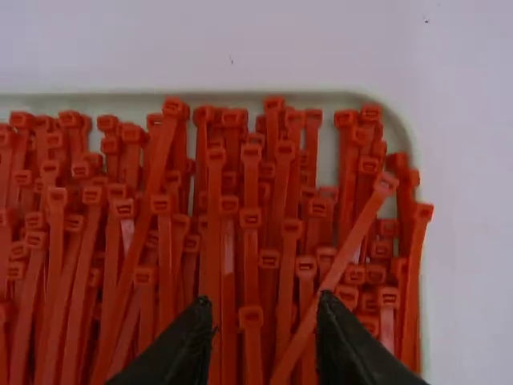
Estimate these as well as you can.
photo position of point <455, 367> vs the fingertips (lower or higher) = lower
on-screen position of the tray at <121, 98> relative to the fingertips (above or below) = above
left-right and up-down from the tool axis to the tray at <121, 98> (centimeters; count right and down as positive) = [-7, -5]
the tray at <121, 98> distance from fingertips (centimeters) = 13
